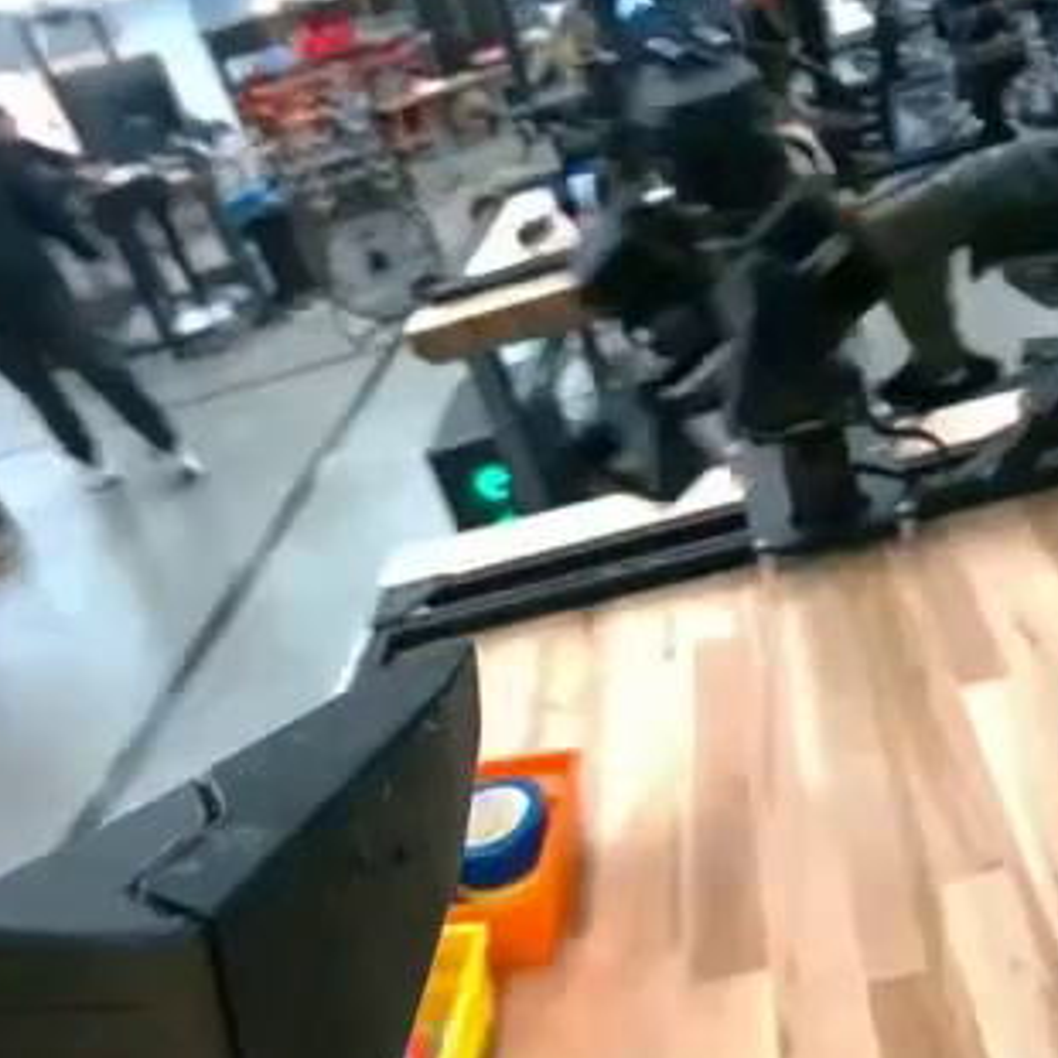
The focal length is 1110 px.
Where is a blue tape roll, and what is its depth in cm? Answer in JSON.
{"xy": [506, 834], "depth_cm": 58.7}
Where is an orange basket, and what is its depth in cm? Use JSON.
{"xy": [520, 909], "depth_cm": 56.1}
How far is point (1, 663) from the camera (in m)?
3.254
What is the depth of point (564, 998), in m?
0.549
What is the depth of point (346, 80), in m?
5.235
